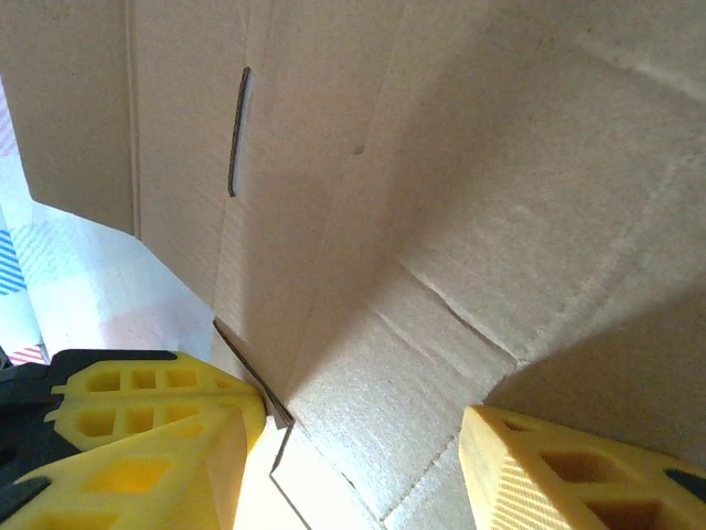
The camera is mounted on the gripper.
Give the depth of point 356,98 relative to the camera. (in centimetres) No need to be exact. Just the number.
9
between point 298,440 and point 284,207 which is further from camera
point 298,440
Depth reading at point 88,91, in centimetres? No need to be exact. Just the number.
17
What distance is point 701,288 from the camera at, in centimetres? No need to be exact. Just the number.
6
